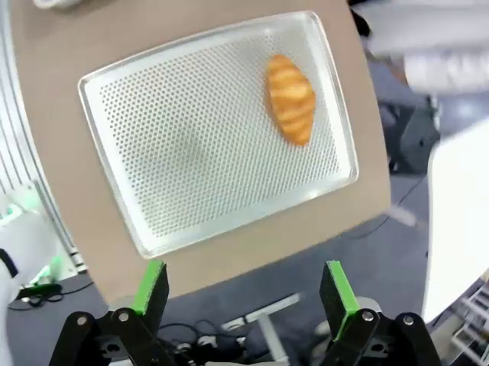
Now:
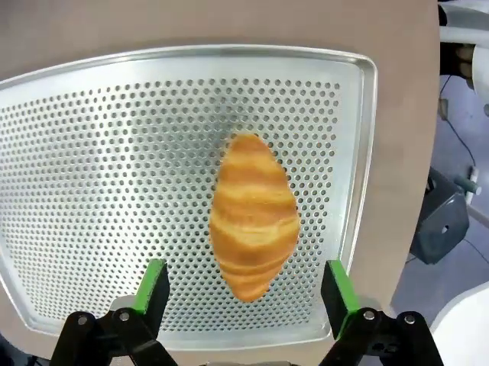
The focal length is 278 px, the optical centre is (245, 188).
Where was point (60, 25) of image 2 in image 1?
[159, 25]
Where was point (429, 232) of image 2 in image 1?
[409, 148]
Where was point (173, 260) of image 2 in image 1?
[253, 139]
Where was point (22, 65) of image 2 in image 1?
[136, 49]
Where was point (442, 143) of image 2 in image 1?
[395, 84]
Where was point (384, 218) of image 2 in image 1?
[354, 89]
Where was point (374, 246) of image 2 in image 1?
[356, 106]
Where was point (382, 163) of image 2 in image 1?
[339, 60]
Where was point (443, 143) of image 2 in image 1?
[396, 84]
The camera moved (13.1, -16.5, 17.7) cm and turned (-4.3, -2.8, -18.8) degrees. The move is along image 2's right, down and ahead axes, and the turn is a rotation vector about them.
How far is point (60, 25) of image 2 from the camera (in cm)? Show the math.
In image 1: (159, 25)
Lens distortion: too large to triangulate
Estimated depth ≈ 16.3 cm
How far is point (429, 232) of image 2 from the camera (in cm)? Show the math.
In image 1: (409, 148)
Lens distortion: too large to triangulate
Estimated depth ≈ 84.7 cm
